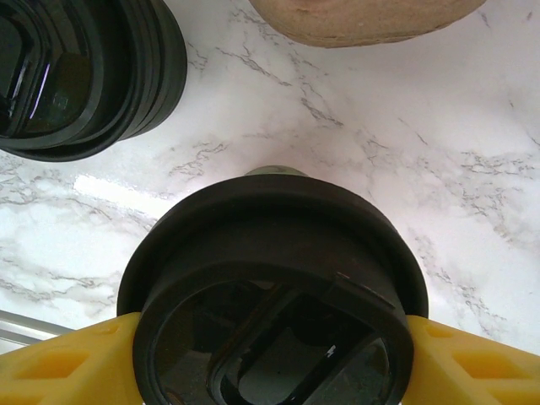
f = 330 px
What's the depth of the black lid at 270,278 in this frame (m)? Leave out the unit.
0.067
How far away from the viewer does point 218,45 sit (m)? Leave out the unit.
0.188
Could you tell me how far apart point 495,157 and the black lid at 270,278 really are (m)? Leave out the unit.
0.204
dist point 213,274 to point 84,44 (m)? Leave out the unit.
0.095
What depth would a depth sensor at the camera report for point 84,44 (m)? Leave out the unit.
0.111
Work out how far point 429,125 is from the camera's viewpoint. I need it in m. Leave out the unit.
0.201
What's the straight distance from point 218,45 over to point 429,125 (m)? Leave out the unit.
0.133
